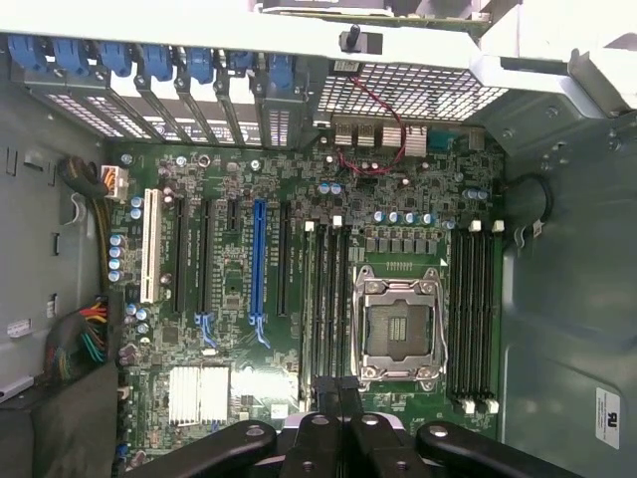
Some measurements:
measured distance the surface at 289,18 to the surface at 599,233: 218 millimetres.
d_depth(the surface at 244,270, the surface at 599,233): 82 millimetres.
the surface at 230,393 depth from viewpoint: 316 millimetres.
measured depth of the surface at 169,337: 312 millimetres.
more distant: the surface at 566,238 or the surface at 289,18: The surface at 566,238.
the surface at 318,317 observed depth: 322 millimetres.
